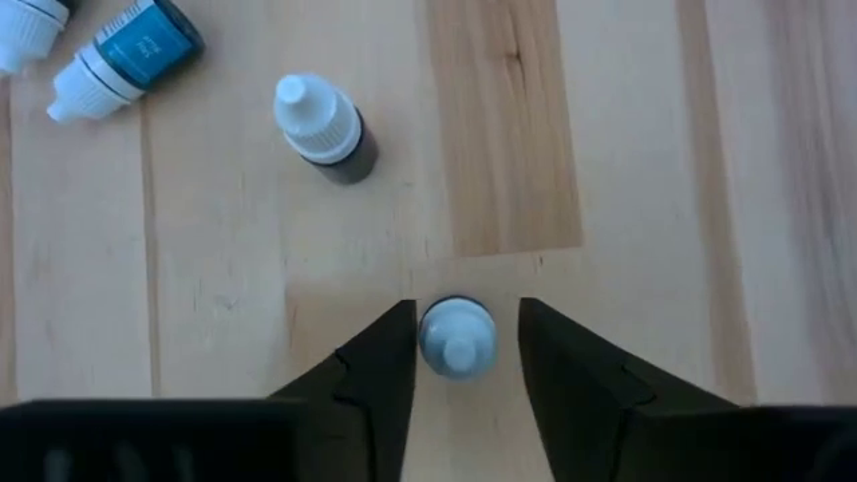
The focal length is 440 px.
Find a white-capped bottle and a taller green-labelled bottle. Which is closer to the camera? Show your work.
White-capped bottle: at (316, 114), depth ≈ 9.1 cm
Taller green-labelled bottle: at (147, 42), depth ≈ 12.0 cm
Comparison: 9.1 < 12.0
Closer: white-capped bottle
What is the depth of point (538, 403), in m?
0.090
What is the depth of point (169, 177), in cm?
13.4
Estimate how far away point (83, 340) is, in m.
0.132
